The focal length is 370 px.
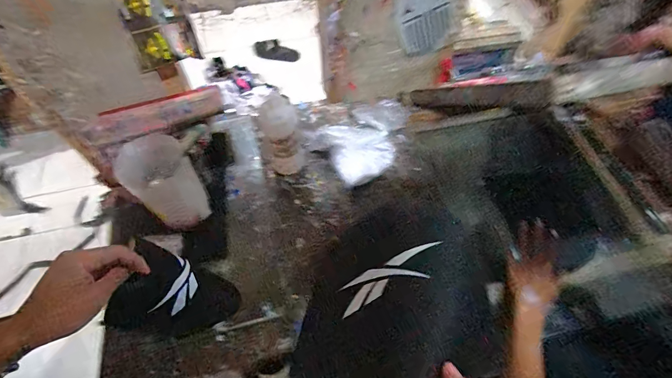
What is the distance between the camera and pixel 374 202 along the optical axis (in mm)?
891

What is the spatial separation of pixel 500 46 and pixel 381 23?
22.45 inches

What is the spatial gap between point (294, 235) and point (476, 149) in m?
0.62

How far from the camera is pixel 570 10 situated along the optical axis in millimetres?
1095

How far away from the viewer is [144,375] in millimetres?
724

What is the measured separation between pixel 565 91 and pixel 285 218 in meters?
0.62

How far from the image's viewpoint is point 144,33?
731 millimetres

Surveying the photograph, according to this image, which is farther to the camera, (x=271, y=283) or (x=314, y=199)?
(x=314, y=199)

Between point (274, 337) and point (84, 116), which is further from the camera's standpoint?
point (84, 116)

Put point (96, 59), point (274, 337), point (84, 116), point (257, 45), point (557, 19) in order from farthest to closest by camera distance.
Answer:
1. point (257, 45)
2. point (557, 19)
3. point (84, 116)
4. point (96, 59)
5. point (274, 337)

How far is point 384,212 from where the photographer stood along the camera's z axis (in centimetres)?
88.8

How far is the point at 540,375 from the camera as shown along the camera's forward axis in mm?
610

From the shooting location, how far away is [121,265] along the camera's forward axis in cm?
40.9

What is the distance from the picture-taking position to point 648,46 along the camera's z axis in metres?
0.52

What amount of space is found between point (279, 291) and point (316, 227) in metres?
0.17

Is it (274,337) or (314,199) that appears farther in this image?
(314,199)

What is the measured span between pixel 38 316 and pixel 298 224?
56.4cm

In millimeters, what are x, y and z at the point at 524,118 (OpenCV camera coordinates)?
(546, -205, 1065)

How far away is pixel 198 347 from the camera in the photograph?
74.4 cm

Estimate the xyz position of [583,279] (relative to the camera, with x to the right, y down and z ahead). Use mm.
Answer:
(549, 201, 814)

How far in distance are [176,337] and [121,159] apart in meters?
0.37

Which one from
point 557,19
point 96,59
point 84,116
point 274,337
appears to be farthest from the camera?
point 557,19

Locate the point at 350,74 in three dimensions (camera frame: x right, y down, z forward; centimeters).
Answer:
(4.3, -33.5, 107.4)
